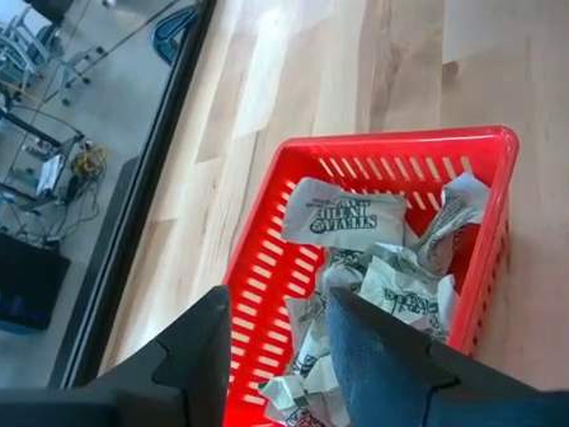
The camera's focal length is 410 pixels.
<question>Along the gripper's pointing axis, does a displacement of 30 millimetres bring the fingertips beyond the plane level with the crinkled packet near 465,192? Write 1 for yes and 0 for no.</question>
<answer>0</answer>
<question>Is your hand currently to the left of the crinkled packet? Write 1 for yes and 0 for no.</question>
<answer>1</answer>
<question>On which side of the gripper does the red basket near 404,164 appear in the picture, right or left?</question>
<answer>Right</answer>
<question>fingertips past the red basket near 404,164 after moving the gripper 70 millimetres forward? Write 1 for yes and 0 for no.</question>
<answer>0</answer>
